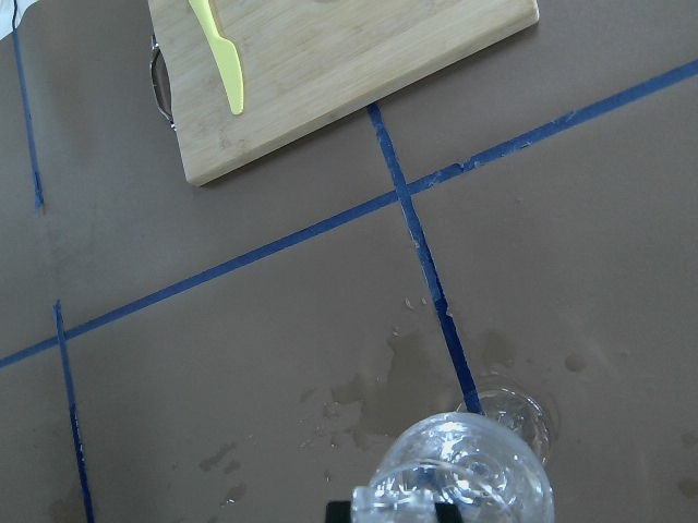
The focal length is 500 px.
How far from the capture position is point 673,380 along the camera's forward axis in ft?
1.057

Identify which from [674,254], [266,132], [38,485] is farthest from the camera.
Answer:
[38,485]

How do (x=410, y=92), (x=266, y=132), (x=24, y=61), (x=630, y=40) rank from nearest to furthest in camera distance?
(x=630, y=40), (x=410, y=92), (x=266, y=132), (x=24, y=61)

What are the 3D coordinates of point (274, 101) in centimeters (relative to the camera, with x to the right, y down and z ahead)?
(-6.7, -14.0, 44.7)

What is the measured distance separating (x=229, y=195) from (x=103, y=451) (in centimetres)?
28.5

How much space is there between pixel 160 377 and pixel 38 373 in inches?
6.74

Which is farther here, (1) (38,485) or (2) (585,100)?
(1) (38,485)

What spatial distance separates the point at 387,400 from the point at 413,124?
0.222 meters

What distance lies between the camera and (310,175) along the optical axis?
0.443 metres

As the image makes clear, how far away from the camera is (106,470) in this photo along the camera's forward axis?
49.6cm

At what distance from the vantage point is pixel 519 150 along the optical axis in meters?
0.375

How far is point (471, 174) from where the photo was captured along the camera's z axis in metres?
0.387

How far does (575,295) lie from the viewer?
13.78 inches

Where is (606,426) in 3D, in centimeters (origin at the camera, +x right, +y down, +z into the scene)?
(17.0, 11.1, 33.4)

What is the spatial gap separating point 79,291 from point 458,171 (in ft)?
1.356

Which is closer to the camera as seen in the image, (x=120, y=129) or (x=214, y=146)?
(x=214, y=146)

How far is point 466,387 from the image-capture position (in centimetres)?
37.2

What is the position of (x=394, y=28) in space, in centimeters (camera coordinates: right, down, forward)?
(3.6, -18.8, 40.9)

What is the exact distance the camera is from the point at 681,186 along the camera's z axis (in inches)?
13.08

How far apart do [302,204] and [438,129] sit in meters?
0.132

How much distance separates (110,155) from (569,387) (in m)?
0.494

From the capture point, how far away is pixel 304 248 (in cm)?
43.7

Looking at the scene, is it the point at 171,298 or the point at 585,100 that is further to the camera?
the point at 171,298
